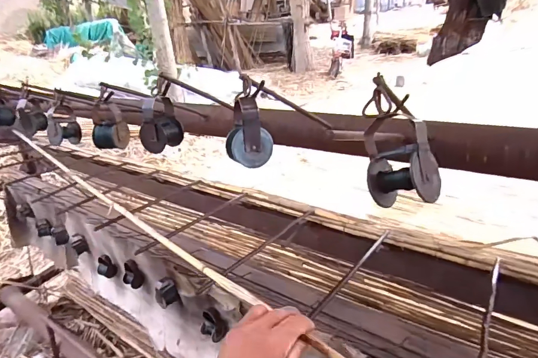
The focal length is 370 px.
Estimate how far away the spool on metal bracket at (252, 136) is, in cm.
41.3
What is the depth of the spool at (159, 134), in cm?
53.6
